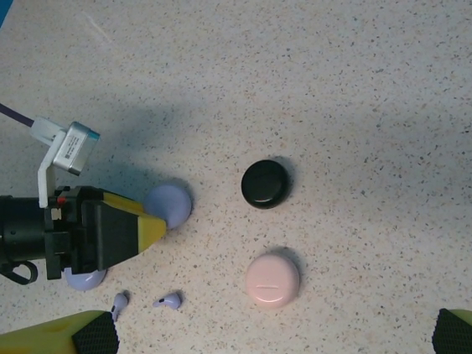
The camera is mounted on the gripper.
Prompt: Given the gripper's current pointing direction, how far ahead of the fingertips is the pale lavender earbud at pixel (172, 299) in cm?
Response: 18.0

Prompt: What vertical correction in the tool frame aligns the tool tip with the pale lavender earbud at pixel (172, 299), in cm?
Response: 15.5 down

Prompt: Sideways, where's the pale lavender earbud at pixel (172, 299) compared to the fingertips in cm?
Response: 9.8 left

